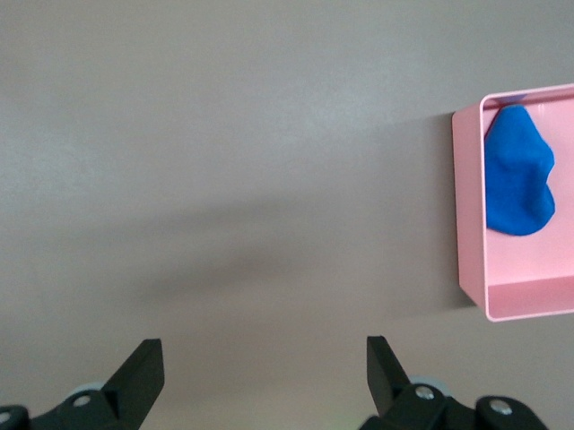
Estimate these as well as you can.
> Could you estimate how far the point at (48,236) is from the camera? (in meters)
0.586 m
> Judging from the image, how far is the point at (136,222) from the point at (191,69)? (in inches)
10.4 in
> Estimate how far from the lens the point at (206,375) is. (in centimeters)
63.3 cm
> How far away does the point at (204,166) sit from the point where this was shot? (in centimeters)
56.4 cm
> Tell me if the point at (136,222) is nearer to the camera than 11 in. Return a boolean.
False
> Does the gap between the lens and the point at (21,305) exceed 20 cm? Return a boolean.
True
